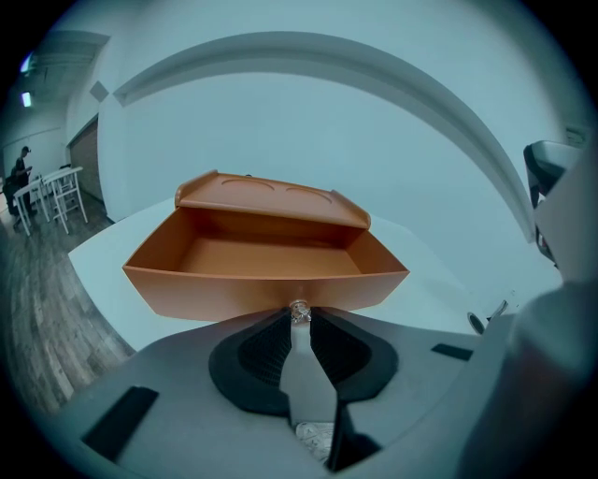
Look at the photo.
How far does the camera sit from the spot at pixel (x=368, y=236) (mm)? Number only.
213
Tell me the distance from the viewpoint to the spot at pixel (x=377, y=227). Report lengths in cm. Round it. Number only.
46
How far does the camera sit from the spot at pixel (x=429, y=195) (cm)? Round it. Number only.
66
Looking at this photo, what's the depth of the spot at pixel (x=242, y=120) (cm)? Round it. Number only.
61
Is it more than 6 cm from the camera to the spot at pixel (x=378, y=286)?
yep
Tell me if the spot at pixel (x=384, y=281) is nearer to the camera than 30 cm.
yep
